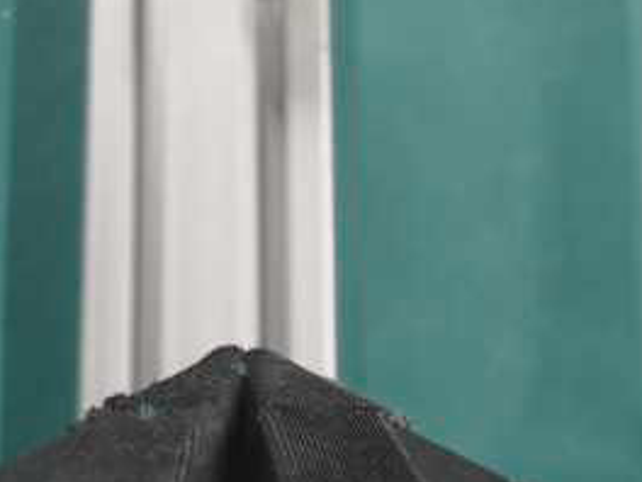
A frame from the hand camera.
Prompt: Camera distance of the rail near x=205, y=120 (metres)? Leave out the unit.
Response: 0.372

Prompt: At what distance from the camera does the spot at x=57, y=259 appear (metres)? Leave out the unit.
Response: 0.376

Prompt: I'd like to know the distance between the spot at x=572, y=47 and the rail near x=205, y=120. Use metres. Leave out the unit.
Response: 0.099

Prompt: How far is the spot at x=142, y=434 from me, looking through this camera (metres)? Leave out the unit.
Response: 0.092

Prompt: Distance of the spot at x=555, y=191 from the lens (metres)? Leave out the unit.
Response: 0.388

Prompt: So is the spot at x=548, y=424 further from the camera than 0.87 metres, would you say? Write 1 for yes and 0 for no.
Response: 0

